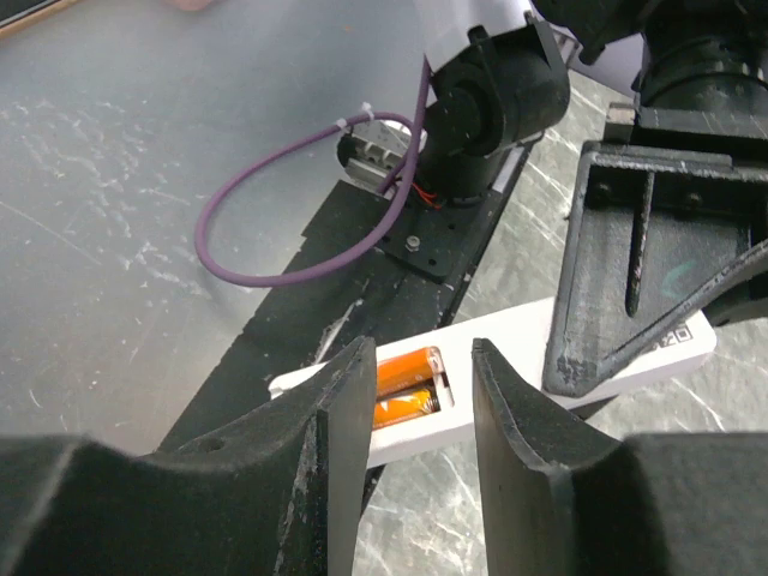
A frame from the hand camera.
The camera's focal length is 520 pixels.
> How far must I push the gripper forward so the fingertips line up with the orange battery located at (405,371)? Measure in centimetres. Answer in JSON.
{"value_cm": 0.8}
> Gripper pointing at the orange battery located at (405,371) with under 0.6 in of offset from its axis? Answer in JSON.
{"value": false}
